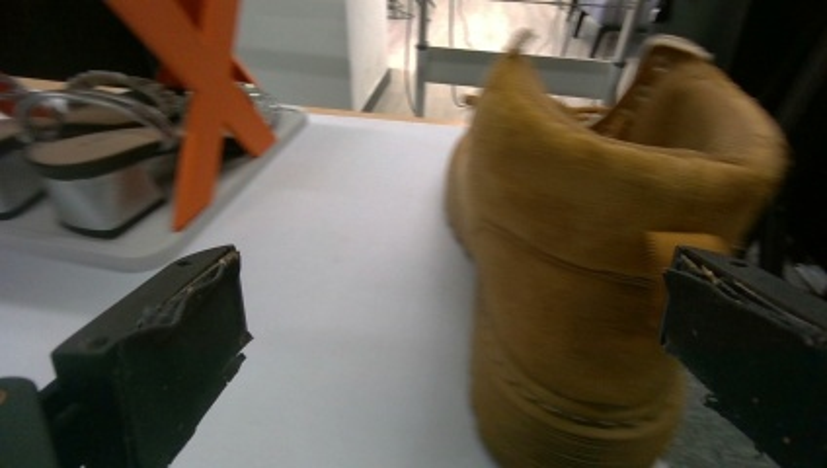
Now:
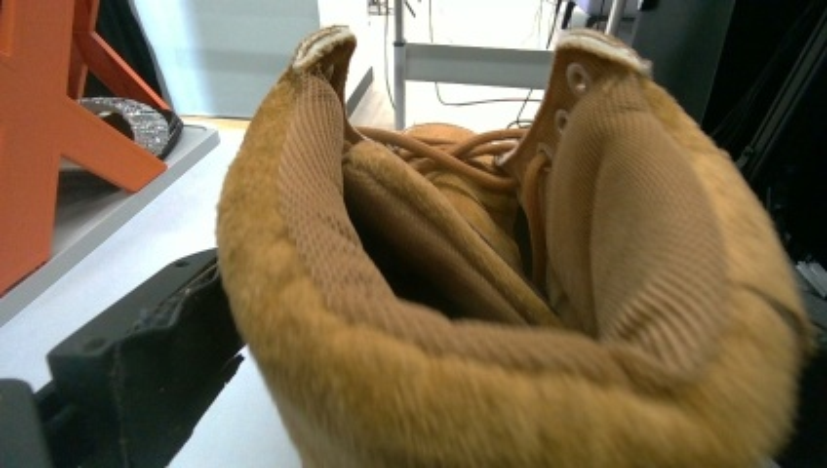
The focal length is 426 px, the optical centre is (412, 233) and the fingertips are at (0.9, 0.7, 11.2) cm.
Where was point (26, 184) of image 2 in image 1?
[206, 144]
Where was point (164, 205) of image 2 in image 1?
[280, 169]
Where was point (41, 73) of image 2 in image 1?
[221, 60]
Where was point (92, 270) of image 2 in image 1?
[237, 214]
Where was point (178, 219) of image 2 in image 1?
[293, 179]
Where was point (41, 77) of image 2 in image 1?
[221, 63]
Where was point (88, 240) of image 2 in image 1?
[229, 193]
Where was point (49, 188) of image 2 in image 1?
[216, 148]
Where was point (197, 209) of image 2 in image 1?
[307, 172]
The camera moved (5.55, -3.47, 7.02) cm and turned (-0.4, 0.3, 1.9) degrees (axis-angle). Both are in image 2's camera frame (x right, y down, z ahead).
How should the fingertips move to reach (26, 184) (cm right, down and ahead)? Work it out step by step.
Match in image 1: (206, 144)
Lens distortion: small
Corrected for the turn = (206, 144) rotated by (0.4, -0.3, -1.9) degrees = (200, 148)
Shift in x = 200 − 26 = 174 px
Pixels from centre = 200 − 412 = -212 px
Depth = (focal length × move right − pixels from centre × move ahead) / shift = (426 × 5.55 − (-212) × 7.02) / 174 = (2364.3 − (-1488.24)) / 174 = 3852.54 / 174 = 22.1 cm
Right of the camera ≈ -20.3 cm
Down from the camera ≈ -2.6 cm
Offset = (right, down, depth) − fingertips = (-20.3, -2.6, 22.1) − (0.9, 0.7, 11.2) = (-21.2, -3.3, 10.9) cm
If I closed now, would that point be between the fingertips? no
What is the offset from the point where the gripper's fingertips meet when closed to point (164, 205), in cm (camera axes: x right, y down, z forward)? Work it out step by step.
Match in image 1: (280, 169)
Lens distortion: small
Corrected for the turn = (280, 169) rotated by (0.4, -0.3, -1.9) degrees = (275, 170)
Shift in x = 275 − 164 = 111 px
Pixels from centre = 275 − 412 = -137 px
Depth = (focal length × move right − pixels from centre × move ahead) / shift = (426 × 5.55 − (-137) × 7.02) / 111 = (2364.3 − (-961.74)) / 111 = 3326.04 / 111 = 30.0 cm
Right of the camera ≈ -17.7 cm
Down from the camera ≈ -2.0 cm
Offset = (right, down, depth) − fingertips = (-17.7, -2.0, 30.0) − (0.9, 0.7, 11.2) = (-18.6, -2.7, 18.8) cm
If I closed now, would that point be between the fingertips? no
